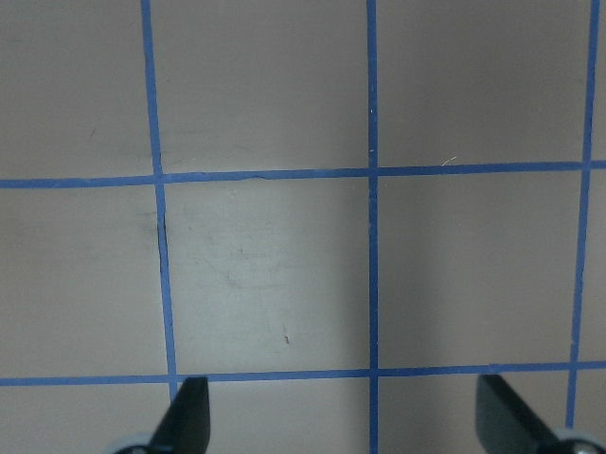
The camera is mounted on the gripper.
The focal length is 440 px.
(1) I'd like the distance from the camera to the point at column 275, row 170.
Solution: around 49.3 centimeters
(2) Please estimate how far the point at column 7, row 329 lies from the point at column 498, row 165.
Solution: around 60.1 centimeters
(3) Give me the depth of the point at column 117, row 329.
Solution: around 51.6 centimeters
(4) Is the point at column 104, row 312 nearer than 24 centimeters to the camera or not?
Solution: no
